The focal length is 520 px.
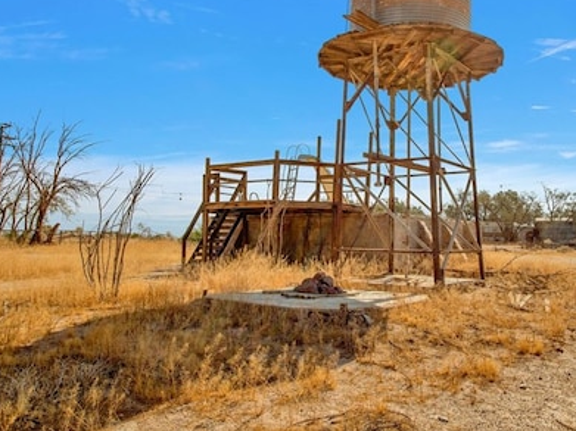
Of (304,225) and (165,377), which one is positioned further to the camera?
(304,225)

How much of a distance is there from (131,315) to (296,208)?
7.29 metres

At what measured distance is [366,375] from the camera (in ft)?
18.1

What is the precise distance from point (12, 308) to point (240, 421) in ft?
19.2

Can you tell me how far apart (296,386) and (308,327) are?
200 centimetres

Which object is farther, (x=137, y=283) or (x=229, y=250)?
(x=229, y=250)

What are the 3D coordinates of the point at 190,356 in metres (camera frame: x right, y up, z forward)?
(-1.03, -1.53, 5.81)

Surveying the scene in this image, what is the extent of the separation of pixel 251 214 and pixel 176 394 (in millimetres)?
11320

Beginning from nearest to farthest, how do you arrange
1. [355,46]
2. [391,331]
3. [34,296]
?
[391,331]
[34,296]
[355,46]

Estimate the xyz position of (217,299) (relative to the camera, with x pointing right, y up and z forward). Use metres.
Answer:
(-1.11, -1.35, 8.55)

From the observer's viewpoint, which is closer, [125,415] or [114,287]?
[125,415]

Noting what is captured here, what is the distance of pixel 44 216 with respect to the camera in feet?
98.2

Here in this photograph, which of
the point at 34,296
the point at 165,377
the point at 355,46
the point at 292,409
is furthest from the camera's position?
the point at 355,46

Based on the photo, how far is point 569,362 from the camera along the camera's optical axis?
587 centimetres

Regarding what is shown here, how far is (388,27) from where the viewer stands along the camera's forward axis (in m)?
10.5

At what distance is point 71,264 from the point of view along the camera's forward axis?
1584 cm

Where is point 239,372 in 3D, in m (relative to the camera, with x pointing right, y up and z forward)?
(-0.46, -1.55, 5.25)

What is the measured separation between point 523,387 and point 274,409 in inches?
99.3

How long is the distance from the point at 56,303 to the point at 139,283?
192cm

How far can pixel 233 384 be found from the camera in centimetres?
517

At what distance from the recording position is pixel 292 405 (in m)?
4.67

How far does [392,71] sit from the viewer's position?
12364 mm

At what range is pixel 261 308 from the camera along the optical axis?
7831mm
